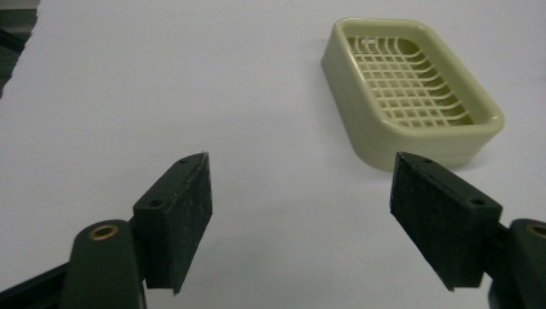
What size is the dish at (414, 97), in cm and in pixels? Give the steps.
Real span ≈ 12.9 cm
Opposite edges: (337, 22), (456, 165)
Span in pixels = √((456 − 337)² + (165 − 22)²) = 186 px
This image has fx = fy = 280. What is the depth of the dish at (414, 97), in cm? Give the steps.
Distance from the camera = focal length × real span ÷ span in pixels = 280 × 12.9 ÷ 186 = 19.4 cm
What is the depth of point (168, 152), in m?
0.16
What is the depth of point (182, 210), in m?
0.07
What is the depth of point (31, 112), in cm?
17.1
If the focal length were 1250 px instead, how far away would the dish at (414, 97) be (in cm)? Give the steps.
Distance from the camera = focal length × real span ÷ span in pixels = 1250 × 12.9 ÷ 186 = 86.7 cm
